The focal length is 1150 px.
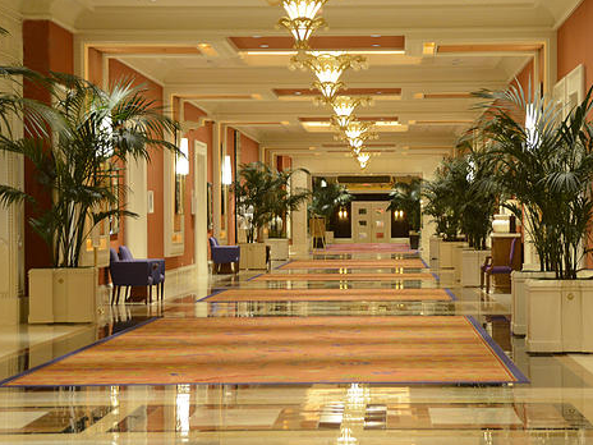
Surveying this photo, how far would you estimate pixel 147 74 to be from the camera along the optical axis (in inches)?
801

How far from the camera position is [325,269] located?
2735 centimetres

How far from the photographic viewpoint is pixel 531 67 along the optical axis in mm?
18312

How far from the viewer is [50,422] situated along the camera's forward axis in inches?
270

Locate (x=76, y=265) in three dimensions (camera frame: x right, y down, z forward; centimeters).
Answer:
(-252, 49, 1338)

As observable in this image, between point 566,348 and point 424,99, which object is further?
point 424,99

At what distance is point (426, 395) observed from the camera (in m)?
7.60

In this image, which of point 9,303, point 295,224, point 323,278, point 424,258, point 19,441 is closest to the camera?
point 19,441

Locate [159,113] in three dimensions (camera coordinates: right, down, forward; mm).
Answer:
(-2371, -1890, 20085)

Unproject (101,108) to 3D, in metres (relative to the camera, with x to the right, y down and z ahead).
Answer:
(-2.17, -1.28, 12.99)

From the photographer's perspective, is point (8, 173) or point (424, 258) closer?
point (8, 173)

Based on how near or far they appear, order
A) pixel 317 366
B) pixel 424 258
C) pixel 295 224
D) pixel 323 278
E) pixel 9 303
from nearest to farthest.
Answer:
pixel 317 366, pixel 9 303, pixel 323 278, pixel 424 258, pixel 295 224

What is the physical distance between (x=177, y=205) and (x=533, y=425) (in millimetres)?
17010

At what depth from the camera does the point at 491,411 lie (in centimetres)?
695

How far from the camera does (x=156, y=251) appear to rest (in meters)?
21.5

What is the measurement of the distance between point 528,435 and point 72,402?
3074 millimetres

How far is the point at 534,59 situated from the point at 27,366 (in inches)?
379

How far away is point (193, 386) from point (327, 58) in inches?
377

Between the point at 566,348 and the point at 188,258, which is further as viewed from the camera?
the point at 188,258

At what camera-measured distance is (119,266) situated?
52.2ft

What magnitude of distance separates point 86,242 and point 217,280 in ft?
24.0

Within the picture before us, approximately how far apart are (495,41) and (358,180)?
46702mm

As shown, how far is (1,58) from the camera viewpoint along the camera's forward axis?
13510mm
